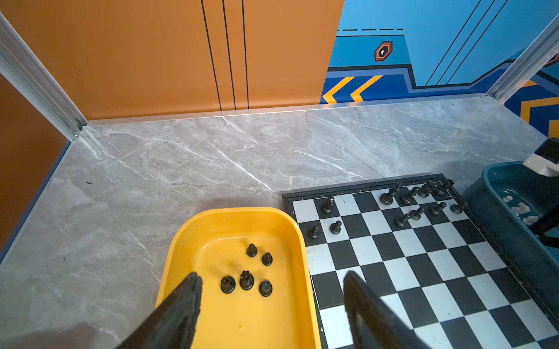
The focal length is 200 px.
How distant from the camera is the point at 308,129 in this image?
0.466 metres

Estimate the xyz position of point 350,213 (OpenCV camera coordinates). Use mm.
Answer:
(128, 65, 320)

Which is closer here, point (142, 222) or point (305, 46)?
point (142, 222)

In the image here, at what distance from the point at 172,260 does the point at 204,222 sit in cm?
5.6

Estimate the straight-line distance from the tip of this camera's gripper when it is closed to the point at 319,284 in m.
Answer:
0.197

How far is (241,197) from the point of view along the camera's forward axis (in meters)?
0.352

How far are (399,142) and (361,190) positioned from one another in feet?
0.650

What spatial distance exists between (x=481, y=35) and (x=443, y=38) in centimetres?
11.0

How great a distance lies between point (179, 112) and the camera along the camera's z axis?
507 mm

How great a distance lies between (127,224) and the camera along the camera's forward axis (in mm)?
315

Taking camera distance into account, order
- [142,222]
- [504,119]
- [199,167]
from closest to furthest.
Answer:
[142,222]
[199,167]
[504,119]

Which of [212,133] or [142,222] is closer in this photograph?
[142,222]

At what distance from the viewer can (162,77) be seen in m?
0.438

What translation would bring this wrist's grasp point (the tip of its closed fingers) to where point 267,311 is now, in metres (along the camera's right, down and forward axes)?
(-0.005, 0.118, 0.158)

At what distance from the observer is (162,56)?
40.8 cm

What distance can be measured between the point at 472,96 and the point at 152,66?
0.869 m

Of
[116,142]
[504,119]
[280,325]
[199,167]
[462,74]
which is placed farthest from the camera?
[462,74]

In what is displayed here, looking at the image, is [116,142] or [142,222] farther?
[116,142]

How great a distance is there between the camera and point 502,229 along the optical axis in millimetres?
296

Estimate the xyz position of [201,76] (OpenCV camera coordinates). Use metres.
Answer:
(-0.163, -0.203, 0.451)

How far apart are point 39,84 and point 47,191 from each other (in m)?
0.206

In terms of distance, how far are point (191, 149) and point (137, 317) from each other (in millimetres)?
271

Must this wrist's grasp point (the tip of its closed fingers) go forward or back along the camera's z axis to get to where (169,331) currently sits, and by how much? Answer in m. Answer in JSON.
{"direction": "back", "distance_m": 0.027}

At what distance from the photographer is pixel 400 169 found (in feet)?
1.337

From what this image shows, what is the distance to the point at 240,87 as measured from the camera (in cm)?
48.6

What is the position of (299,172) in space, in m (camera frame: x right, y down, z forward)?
(0.054, 0.002, 0.390)

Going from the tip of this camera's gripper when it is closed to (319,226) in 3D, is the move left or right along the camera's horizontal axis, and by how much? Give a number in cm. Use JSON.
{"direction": "right", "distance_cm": 7.4}
